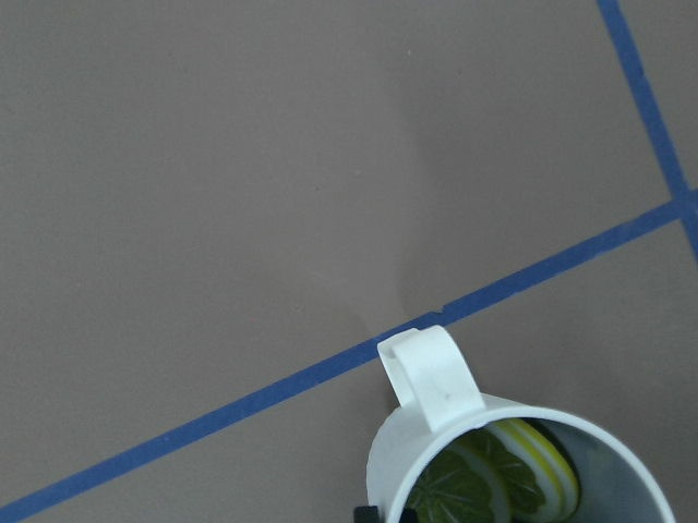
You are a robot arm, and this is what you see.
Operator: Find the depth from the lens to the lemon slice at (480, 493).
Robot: 7.3 inches.
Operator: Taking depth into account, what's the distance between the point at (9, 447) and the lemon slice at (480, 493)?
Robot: 8.7 inches.
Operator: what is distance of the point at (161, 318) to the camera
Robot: 9.6 inches.
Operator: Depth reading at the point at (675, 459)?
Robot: 10.3 inches.
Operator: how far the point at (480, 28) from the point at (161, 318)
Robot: 8.1 inches.
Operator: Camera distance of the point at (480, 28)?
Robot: 9.5 inches.
